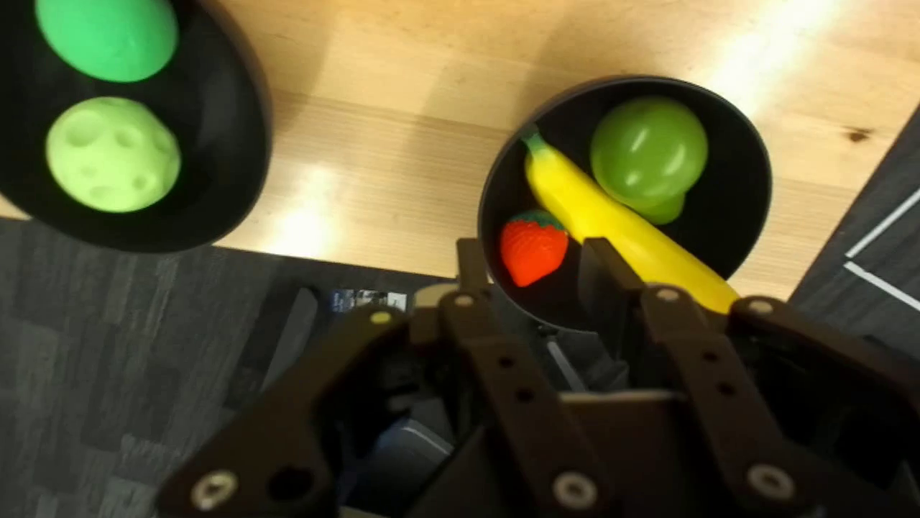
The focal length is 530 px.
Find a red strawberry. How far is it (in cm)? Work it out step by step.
Location: (532, 260)
Edges: (502, 263), (563, 227)
Size in the image = sqrt((563 - 502)^2 + (263 - 227)^2) = 71 px
Actual size: about 4.5 cm
Distance from the camera = focal length * actual size / size in the image = 530 * 4.5 / 71 = 33.6 cm
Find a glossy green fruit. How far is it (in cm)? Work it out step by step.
Location: (650, 150)
Edges: (595, 126), (698, 180)
Size in the image = sqrt((698 - 595)^2 + (180 - 126)^2) = 116 px
Actual size: about 6.8 cm
Distance from the camera = focal length * actual size / size in the image = 530 * 6.8 / 116 = 31.1 cm
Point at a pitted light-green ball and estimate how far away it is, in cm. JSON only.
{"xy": [112, 155], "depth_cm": 29.4}
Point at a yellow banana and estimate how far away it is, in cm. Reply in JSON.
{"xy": [633, 234], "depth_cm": 31.6}
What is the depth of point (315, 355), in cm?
10.4
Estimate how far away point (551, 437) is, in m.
0.075
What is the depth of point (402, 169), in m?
0.358
